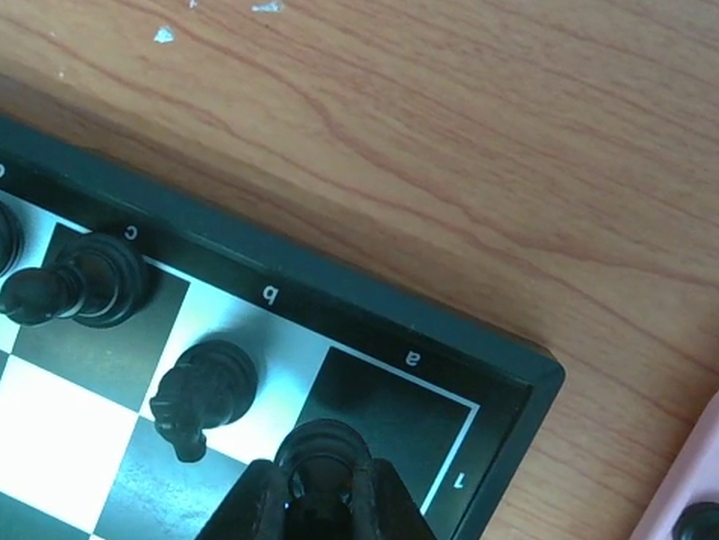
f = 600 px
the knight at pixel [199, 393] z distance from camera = 10.0 cm
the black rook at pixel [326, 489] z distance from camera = 9.1 cm
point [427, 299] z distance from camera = 13.5 cm
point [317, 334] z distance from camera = 12.0 cm
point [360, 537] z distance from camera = 7.5 cm
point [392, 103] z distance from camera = 13.1 cm
